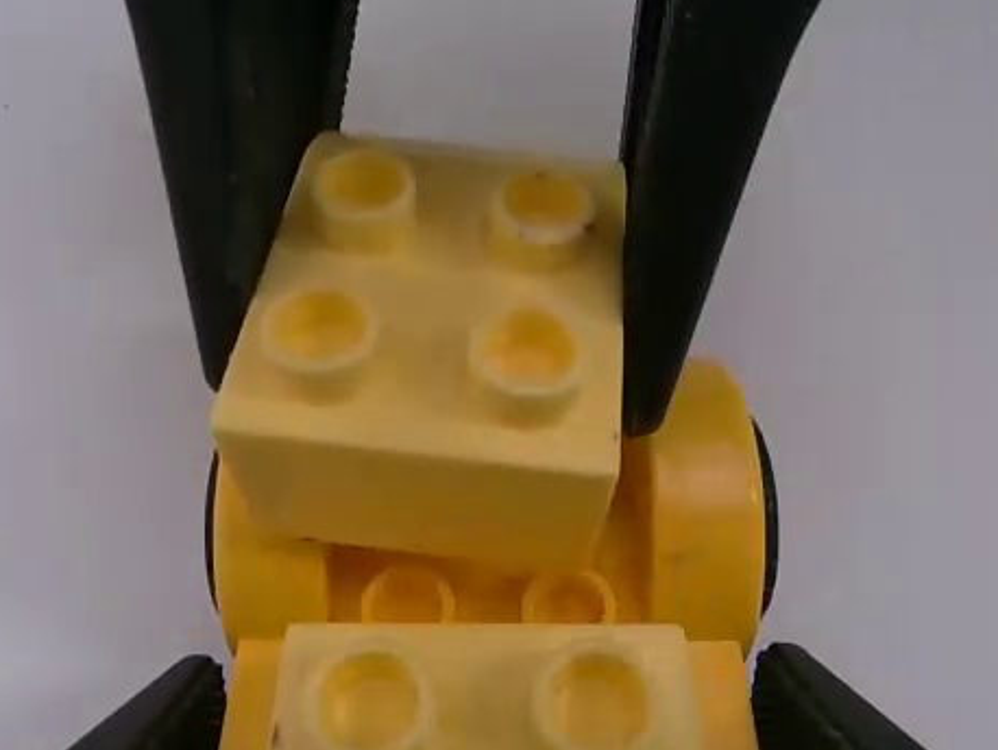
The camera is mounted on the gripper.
Looking at the pale block, how wide is it?
A) 0.7 inches B) 1.2 inches
B) 1.2 inches
Measure how far the car at (709, 493) and the pale block at (423, 384) are from each other.
A) 2.0 inches B) 3.2 inches C) 5.0 inches D) 1.3 inches
D) 1.3 inches
